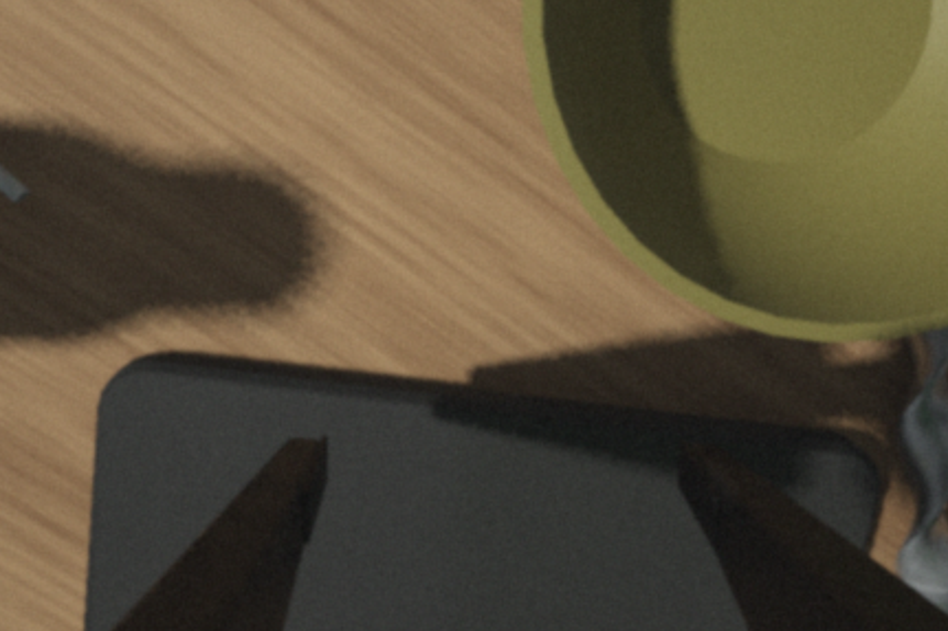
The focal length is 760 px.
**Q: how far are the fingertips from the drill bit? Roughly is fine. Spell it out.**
Nine centimetres.

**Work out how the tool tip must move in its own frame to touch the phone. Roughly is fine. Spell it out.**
One centimetre left, three centimetres down, two centimetres forward.

